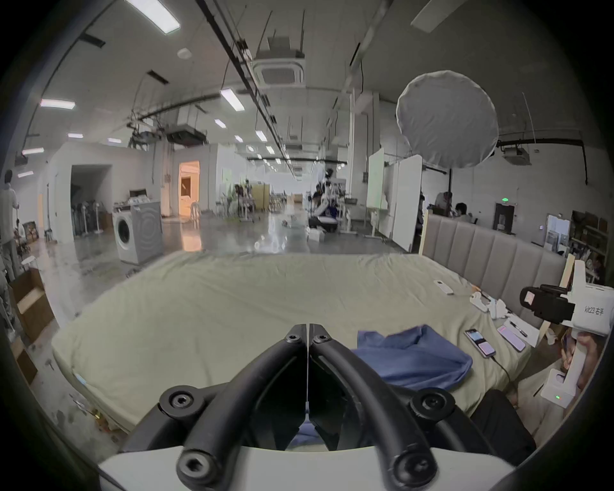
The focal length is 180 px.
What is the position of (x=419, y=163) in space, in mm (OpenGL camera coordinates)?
(1858, 1385, -2461)

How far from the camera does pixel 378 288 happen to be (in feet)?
2.611

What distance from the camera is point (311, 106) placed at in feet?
19.812

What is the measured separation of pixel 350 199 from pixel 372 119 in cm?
379.3

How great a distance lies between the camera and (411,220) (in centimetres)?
281.4

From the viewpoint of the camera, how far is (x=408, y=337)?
474 millimetres

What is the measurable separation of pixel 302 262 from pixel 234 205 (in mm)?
5914

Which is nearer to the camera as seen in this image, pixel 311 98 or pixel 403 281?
pixel 403 281

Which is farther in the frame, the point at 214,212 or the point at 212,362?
the point at 214,212

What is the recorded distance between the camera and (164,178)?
214.74 inches

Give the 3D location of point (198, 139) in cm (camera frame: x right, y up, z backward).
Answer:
(-421.9, 414.5, -542.7)

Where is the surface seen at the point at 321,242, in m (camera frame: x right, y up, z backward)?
(0.264, 0.074, -3.455)

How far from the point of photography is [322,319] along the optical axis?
1.877 ft

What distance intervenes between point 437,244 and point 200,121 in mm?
8443

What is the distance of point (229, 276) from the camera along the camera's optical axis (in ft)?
2.716

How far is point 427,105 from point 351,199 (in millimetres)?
3384

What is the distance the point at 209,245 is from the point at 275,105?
6.666 m

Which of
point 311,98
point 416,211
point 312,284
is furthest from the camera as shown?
point 311,98

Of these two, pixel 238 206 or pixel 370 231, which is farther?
pixel 238 206

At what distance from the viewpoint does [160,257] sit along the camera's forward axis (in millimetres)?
2093

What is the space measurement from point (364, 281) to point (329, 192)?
354.5 centimetres

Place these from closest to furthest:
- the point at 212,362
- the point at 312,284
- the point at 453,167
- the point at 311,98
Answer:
the point at 212,362 → the point at 312,284 → the point at 453,167 → the point at 311,98

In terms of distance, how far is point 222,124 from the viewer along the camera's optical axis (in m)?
5.942
